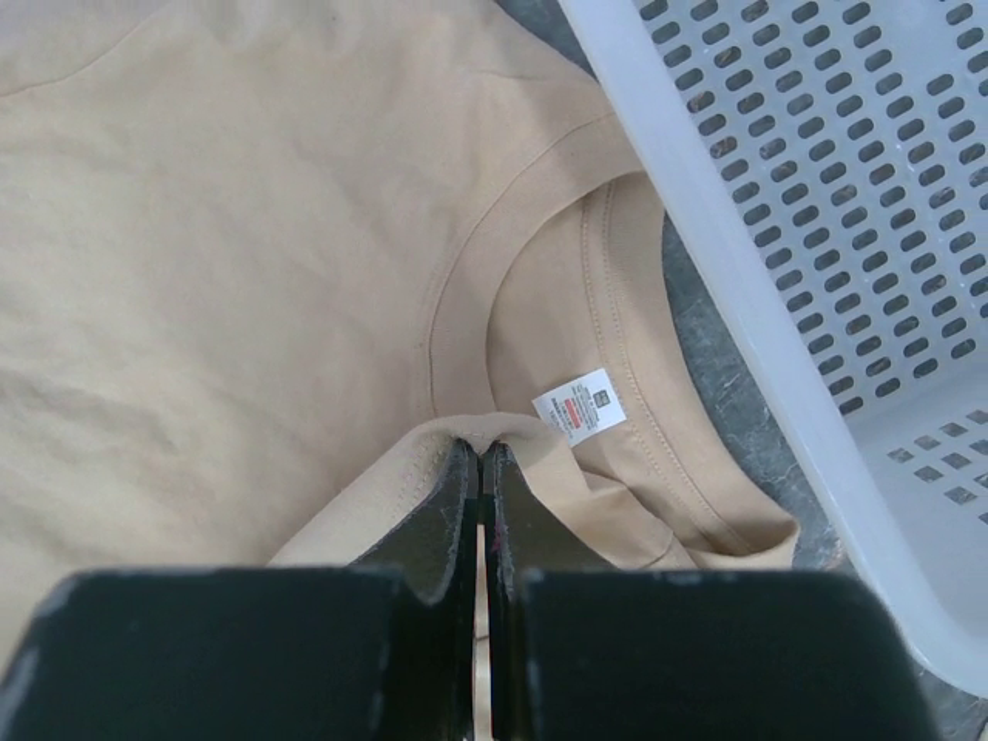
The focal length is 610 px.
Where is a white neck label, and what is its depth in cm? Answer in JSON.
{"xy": [581, 406], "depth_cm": 24.9}
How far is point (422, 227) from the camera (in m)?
0.243
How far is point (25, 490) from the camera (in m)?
0.265
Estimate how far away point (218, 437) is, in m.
0.258
